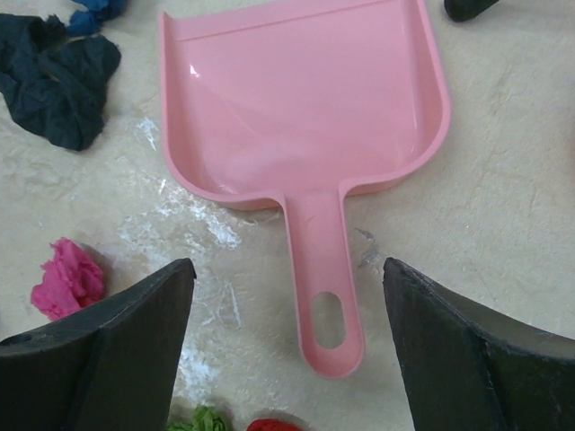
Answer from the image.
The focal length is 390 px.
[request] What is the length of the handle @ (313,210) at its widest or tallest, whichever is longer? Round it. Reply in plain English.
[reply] It's 3in long.
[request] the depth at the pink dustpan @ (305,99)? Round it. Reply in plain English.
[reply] Looks like 8in.
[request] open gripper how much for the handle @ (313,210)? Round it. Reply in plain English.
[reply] It's about 1in across.
